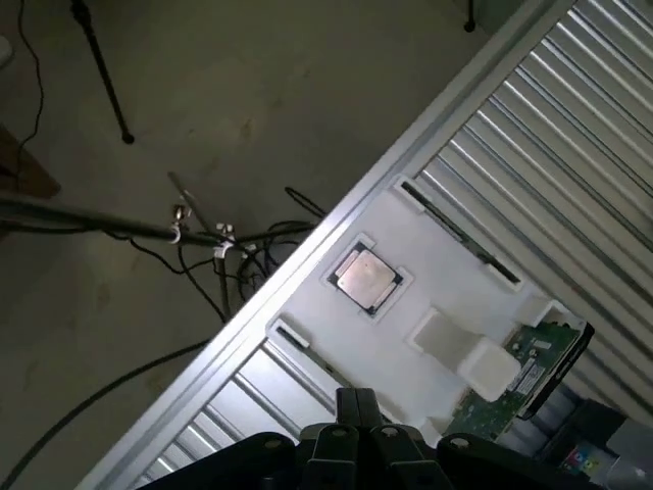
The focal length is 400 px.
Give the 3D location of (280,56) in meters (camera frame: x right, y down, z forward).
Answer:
(-0.145, -0.613, 1.268)

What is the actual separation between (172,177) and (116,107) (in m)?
0.239

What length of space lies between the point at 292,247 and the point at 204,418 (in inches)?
34.30

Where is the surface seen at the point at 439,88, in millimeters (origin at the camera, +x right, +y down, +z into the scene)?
(356, -506, 1253)

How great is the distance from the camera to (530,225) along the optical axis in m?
0.382

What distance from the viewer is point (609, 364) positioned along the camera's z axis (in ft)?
1.240

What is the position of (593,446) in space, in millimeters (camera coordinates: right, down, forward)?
(228, 168, 339)

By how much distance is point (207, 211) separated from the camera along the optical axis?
1227mm

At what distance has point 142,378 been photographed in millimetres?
1198

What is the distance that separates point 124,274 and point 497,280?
1151 millimetres

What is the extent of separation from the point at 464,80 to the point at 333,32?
104.4 cm

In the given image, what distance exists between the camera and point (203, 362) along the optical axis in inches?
14.52

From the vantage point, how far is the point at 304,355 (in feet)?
1.135

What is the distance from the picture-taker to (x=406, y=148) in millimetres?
381

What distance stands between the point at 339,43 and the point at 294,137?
1.116 ft

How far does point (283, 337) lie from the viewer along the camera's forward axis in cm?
34.1

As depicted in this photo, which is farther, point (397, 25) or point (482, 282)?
point (397, 25)

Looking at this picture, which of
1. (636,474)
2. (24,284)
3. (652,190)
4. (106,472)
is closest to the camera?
(636,474)

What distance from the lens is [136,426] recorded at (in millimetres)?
364

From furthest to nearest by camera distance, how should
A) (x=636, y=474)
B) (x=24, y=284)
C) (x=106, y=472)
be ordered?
(x=24, y=284), (x=106, y=472), (x=636, y=474)

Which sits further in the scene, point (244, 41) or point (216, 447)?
point (244, 41)

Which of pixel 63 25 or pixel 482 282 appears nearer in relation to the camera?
pixel 482 282

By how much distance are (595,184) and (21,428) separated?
5.061 ft
